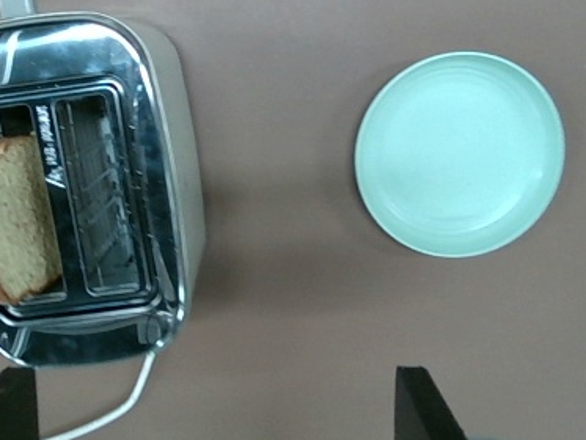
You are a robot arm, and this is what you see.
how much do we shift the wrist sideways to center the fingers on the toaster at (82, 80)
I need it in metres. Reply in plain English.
The TCP must translate sideways to align with the toaster at (82, 80), by 0.106 m to the left.

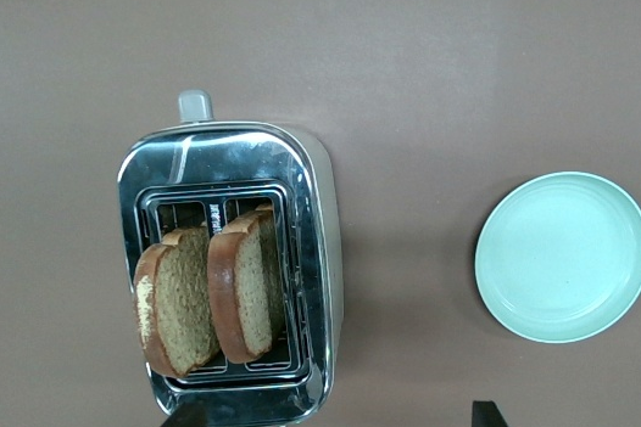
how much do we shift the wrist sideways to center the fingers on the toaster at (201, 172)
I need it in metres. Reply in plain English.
The TCP must translate sideways to align with the toaster at (201, 172), by 0.113 m to the left.

